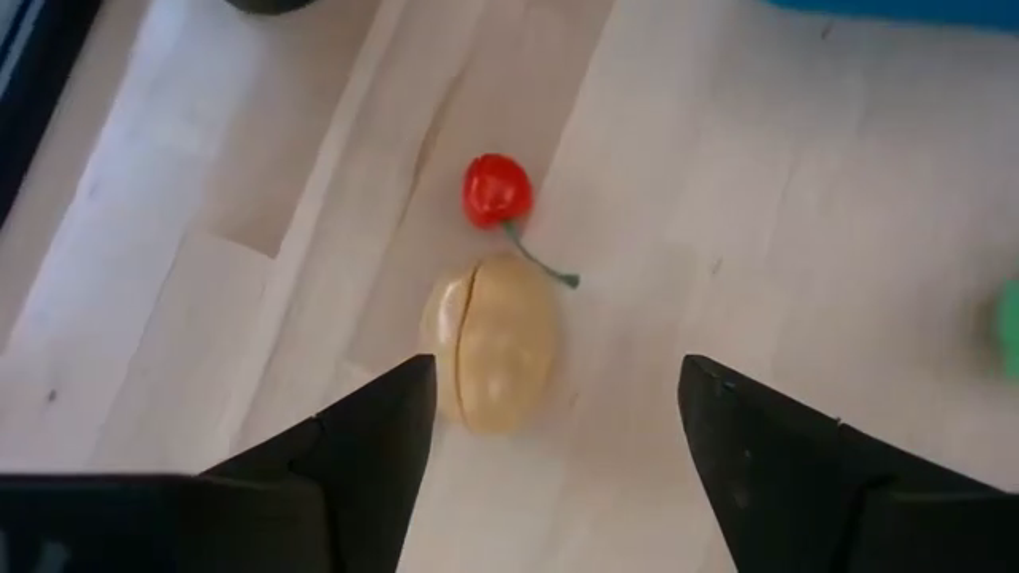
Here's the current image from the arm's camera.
the tan oval toy located at (489, 325) width estimate	4.1 cm
